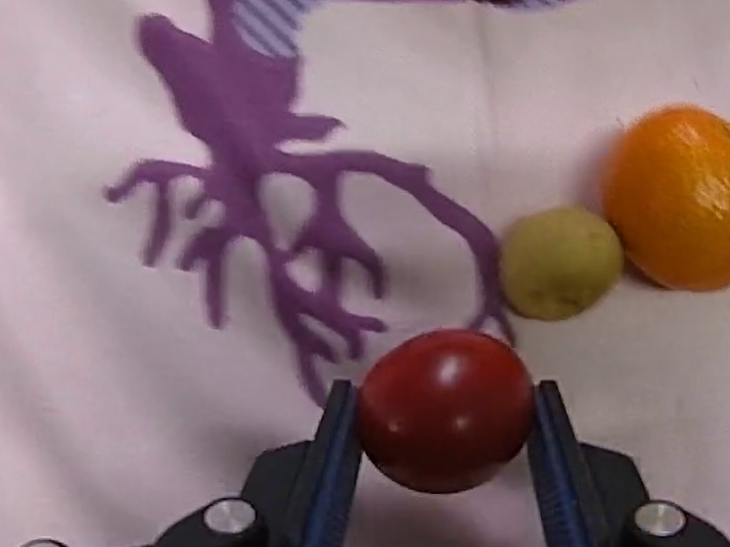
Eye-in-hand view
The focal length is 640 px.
From the camera's view, to catch the red tomato @ 444,412 before it topples sideways into the small tan round fruit @ 559,256, put the support on its left or right side? Format: JSON
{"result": "right"}
Suppose the image is a map with north at the top. Is the red tomato @ 444,412 north of the small tan round fruit @ 559,256? Format: JSON
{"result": "no"}
Which side of the image centre has room free of the small tan round fruit @ 559,256, right or left? Format: JSON
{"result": "left"}
A scan reads the image's pixels row by row starting from the bottom. Which does it reach first, the small tan round fruit @ 559,256 or the red tomato @ 444,412? Format: JSON
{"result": "the red tomato"}
